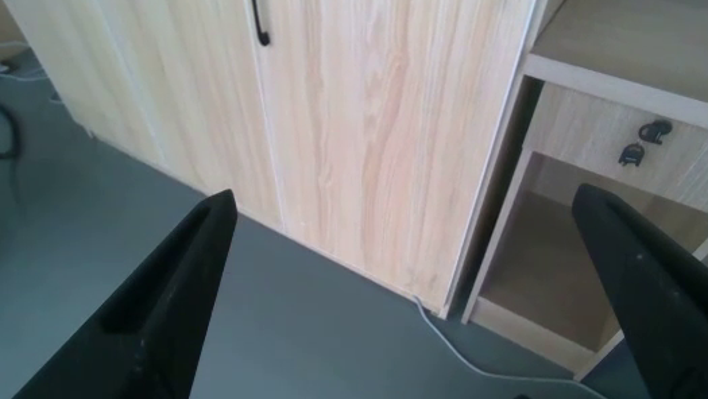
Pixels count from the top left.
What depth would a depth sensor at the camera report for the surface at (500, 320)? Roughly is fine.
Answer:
The distance from the camera to the surface at (500, 320) is 101cm.
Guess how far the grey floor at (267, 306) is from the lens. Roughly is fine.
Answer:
The camera is separated from the grey floor at (267, 306) by 113cm.
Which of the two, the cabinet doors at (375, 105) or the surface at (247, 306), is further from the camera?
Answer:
Of the cabinet doors at (375, 105) and the surface at (247, 306), the one sitting further away is the surface at (247, 306).
